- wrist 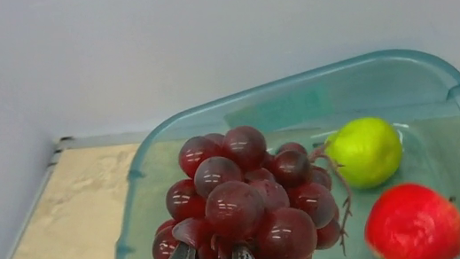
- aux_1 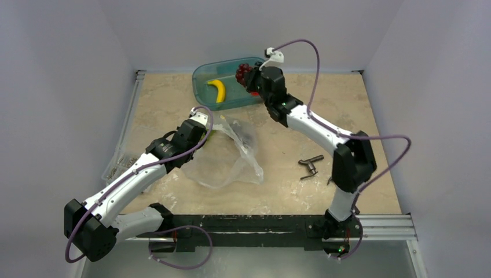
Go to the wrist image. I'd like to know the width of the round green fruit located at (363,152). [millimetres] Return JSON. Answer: {"result_mm": 67}
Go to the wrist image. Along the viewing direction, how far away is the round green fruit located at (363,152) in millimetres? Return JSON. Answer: {"result_mm": 374}
